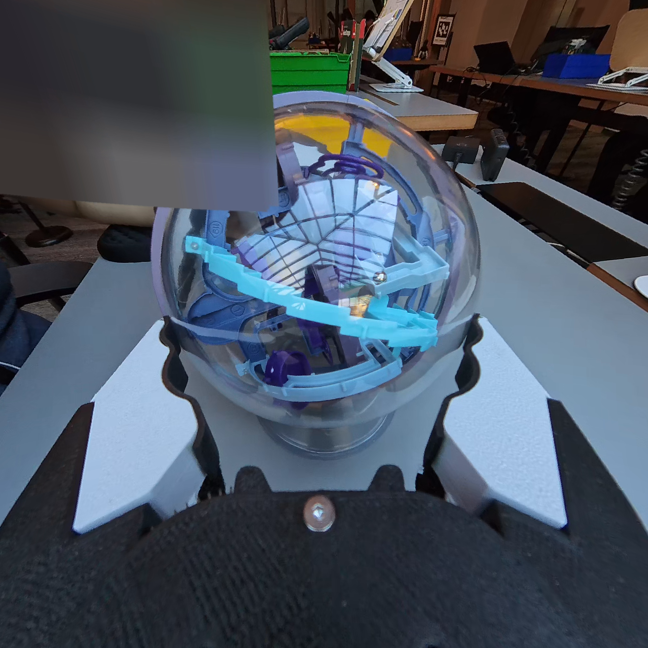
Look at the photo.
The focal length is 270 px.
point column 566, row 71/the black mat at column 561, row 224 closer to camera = black mat at column 561, row 224
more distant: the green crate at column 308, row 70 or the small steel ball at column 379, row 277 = green crate
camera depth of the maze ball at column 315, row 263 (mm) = 106
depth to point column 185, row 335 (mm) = 116
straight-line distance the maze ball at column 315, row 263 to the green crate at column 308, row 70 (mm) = 758
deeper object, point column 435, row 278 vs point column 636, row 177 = point column 636, row 177
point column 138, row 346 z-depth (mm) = 99
